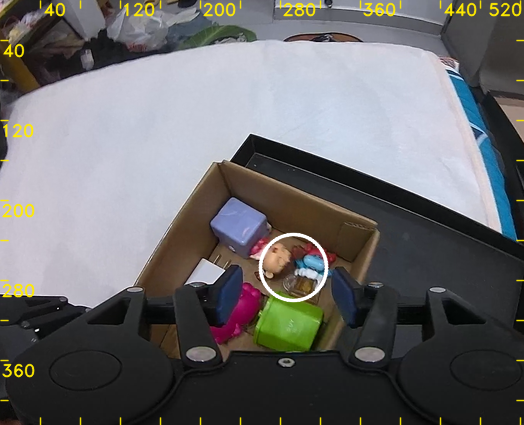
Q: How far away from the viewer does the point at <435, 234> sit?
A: 11.7 inches
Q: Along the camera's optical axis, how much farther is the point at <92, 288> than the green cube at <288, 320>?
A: 3.4 inches
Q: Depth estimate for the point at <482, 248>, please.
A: 11.0 inches
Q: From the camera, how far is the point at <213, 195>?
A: 10.5 inches
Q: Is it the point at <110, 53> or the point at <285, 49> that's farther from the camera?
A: the point at <110, 53>
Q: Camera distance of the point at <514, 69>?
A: 15.5 inches
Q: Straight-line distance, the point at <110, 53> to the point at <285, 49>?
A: 41.7 inches
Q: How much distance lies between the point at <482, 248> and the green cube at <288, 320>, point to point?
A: 10.2 inches
